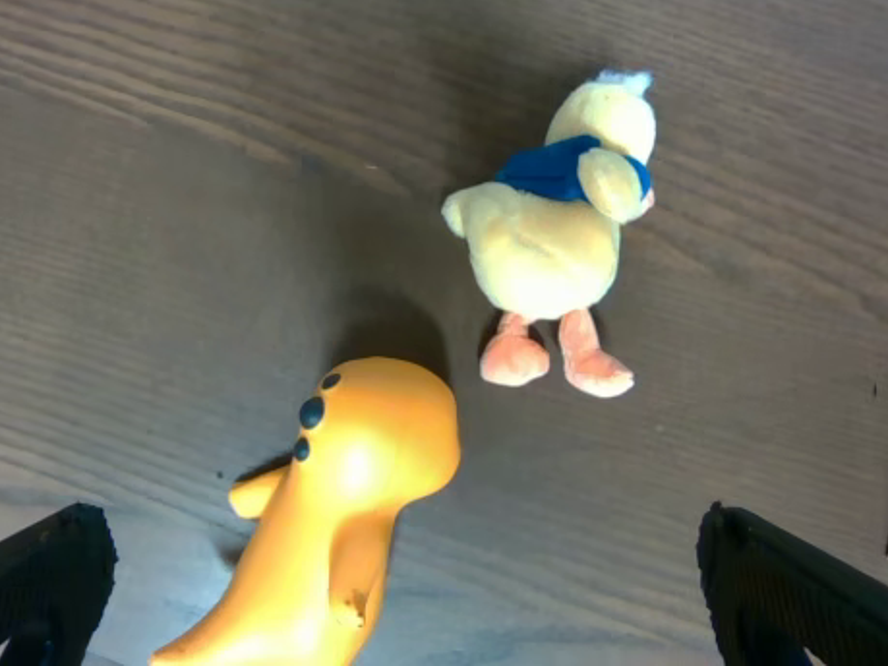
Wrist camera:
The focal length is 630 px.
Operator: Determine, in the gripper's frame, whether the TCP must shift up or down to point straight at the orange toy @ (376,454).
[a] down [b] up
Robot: [a] down
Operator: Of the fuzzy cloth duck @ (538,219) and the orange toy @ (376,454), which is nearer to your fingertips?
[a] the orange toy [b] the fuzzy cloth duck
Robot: [a] the orange toy
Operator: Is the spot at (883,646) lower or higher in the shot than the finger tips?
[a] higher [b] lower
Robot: [b] lower
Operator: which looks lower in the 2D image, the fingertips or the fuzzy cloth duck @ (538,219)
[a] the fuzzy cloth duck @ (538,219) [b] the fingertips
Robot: [b] the fingertips
